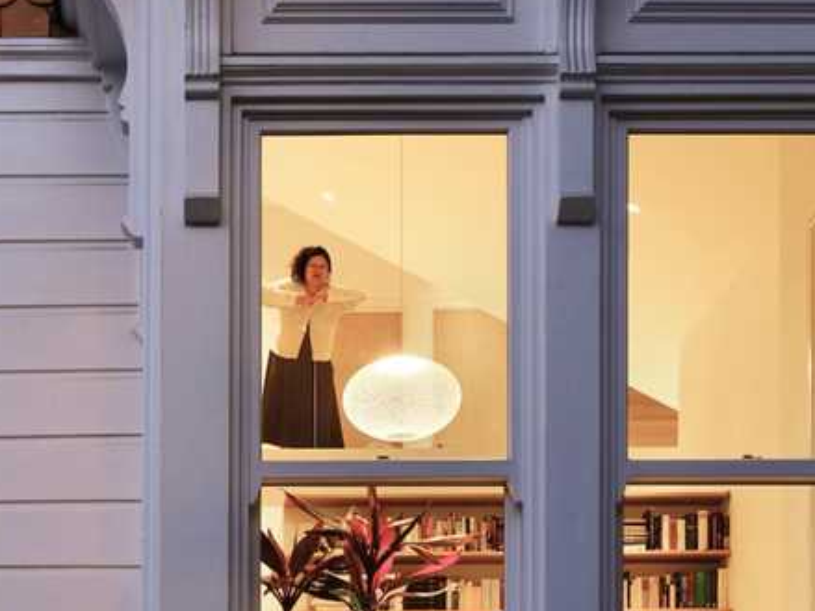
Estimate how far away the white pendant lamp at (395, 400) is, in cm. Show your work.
Edge pixels: (340, 399), (463, 399)
True size ≈ 28.4 cm
Apparent size = 463 - 340 = 123 px
Focal length ≈ 2710 px
Depth = focal length * true size / apparent size = 2710 * 28.4 / 123 = 625.7 cm
